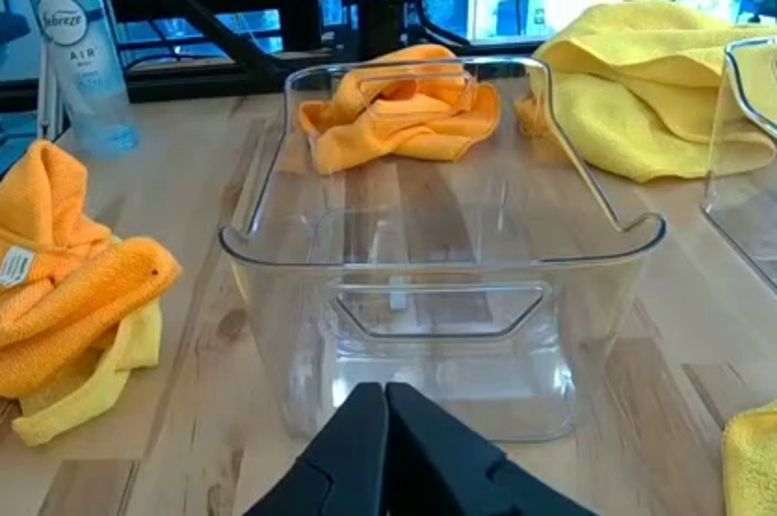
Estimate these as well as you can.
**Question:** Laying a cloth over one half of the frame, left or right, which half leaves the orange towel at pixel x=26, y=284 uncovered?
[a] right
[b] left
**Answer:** [a] right

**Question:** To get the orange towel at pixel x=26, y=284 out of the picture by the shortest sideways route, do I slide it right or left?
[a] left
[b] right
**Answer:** [a] left

